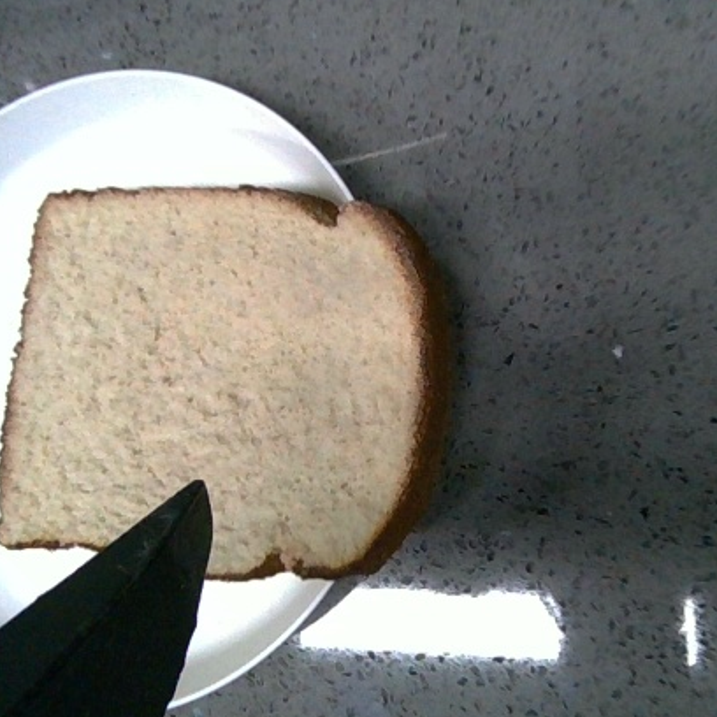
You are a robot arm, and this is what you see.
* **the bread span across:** 8 cm.
